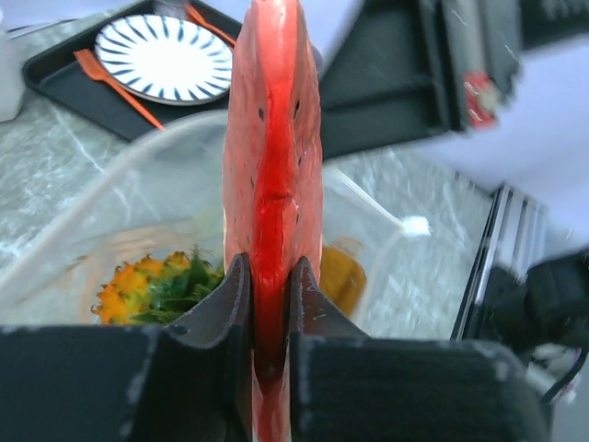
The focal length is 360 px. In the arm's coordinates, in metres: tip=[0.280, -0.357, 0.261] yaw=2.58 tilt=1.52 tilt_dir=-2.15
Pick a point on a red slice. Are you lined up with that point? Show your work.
Red slice: pixel (272, 138)
Going straight down, the gripper lands at: (278, 266)
Error right in the picture ≈ -0.019 m
Error up in the picture ≈ 0.001 m
Picture right, in the arm's axes = (cos(yaw), sin(yaw)) = (cos(2.58), sin(2.58)) = (-0.846, 0.533)
Picture up, in the arm's axes = (-sin(yaw), cos(yaw)) = (-0.533, -0.846)
Move = error right × picture right + error up × picture up = -0.019 × (-0.846, 0.533) + 0.001 × (-0.533, -0.846) = (0.016, -0.011) m
New position = tip + move = (0.280, -0.357) + (0.016, -0.011) = (0.296, -0.368) m
Distance to move = √(0.016² + (-0.011)²) = 0.019 m
Lined up (within 0.02 m)? 0.019 < 0.02, so yes
